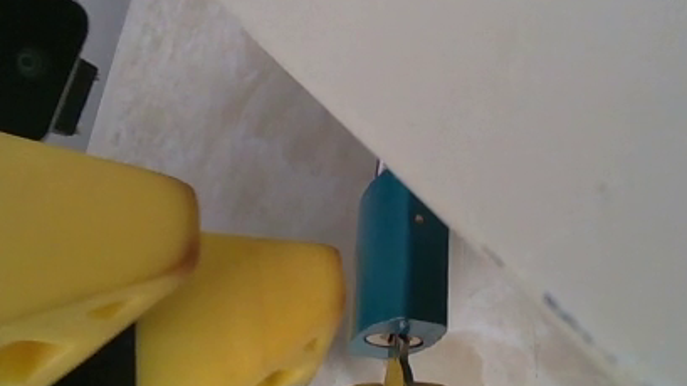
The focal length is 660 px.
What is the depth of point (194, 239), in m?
0.10
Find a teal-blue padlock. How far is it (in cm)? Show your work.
Pixel: (403, 242)
Edge pixels: (357, 261), (447, 268)
Size in the image = √((447 - 357)² + (268 - 261)²) = 90 px
Real size ≈ 1.3 cm
Distance from the camera = focal length × real size / size in the image = 660 × 1.3 / 90 = 9.5 cm
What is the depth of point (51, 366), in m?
0.10
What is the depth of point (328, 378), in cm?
19.8
